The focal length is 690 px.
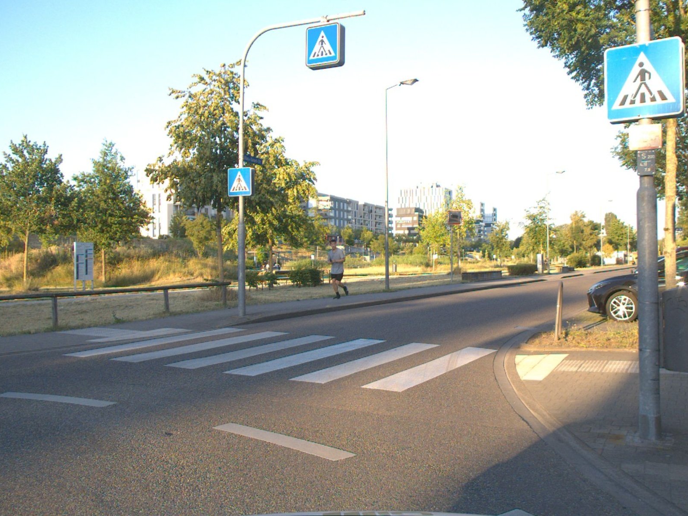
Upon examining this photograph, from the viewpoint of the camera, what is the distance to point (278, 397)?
296 inches

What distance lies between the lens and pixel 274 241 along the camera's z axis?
32509 mm

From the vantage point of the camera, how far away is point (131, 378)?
336 inches

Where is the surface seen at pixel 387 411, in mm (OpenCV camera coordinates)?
(440, 1485, 7043)

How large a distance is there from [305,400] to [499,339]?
6.19 m

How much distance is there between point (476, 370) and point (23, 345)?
7536mm

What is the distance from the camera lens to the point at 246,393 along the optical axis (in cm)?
773

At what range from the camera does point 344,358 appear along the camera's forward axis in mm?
10132

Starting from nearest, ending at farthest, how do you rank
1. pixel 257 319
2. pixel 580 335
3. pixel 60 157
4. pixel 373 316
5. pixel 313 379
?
1. pixel 313 379
2. pixel 580 335
3. pixel 257 319
4. pixel 373 316
5. pixel 60 157

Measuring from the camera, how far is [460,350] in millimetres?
11078

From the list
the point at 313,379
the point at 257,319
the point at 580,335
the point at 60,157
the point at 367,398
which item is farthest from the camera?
the point at 60,157

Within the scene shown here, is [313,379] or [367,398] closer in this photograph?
[367,398]

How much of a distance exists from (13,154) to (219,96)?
1561 centimetres

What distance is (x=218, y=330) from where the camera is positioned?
44.1 ft

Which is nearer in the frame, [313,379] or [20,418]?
[20,418]

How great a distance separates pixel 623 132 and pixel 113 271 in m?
30.9

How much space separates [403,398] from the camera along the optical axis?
742 cm

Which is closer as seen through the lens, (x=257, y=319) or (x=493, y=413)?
(x=493, y=413)

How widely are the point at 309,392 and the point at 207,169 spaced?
13271 mm

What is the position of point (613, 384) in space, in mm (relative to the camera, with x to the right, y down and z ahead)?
(3112, 1388, 8037)

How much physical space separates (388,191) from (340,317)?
32.8ft

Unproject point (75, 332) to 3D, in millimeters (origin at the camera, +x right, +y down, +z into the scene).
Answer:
(-5208, 1377, 13459)

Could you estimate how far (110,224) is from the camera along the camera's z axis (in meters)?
39.6
